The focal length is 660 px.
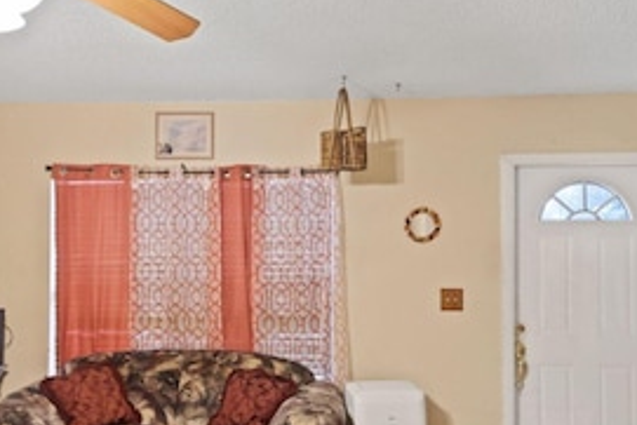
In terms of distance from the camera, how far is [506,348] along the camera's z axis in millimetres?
4191

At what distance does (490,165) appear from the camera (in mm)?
4318

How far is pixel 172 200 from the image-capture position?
13.9 feet

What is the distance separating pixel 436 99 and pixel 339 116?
66cm

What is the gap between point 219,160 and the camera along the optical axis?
4302 millimetres

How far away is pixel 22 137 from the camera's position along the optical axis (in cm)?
429

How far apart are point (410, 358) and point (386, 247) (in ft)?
2.37

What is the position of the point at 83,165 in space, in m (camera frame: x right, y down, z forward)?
(-1.57, -0.30, 4.25)

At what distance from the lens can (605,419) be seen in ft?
13.9

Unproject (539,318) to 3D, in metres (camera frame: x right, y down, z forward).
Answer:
(1.37, 0.68, 4.26)

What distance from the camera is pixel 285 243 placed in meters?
4.22

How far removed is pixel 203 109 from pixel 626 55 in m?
2.43

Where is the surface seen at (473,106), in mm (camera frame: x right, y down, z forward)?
(963, -655, 4365)

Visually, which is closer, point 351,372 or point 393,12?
point 393,12

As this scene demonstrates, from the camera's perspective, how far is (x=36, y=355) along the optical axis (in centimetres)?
414

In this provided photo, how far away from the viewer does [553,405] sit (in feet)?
13.9

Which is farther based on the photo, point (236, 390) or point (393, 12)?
point (236, 390)

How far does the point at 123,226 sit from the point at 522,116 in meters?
2.65

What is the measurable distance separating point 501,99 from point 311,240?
58.9 inches

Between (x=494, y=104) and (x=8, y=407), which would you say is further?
(x=494, y=104)

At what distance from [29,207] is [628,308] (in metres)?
3.91
